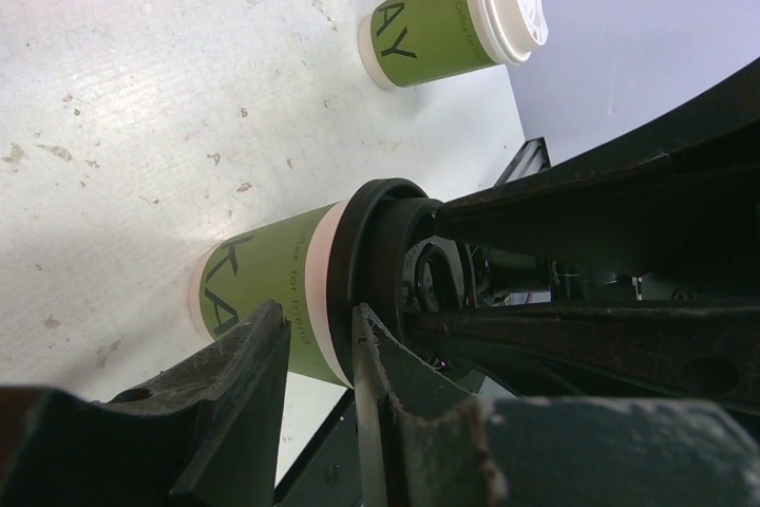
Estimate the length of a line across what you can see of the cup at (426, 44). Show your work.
Real span ≈ 13.3 cm
Edges: (359, 44), (543, 44)
Apparent span = 543 - 359 = 184 px
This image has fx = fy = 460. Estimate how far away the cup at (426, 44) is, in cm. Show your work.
Distance = focal length × real span / apparent span = 460 × 13.3 / 184 = 33.2 cm
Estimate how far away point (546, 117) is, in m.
0.680
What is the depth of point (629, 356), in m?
0.104
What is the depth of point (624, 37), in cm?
57.6
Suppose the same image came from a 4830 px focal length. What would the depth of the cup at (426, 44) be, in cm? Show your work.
Distance = focal length × real span / apparent span = 4830 × 13.3 / 184 = 349.1 cm
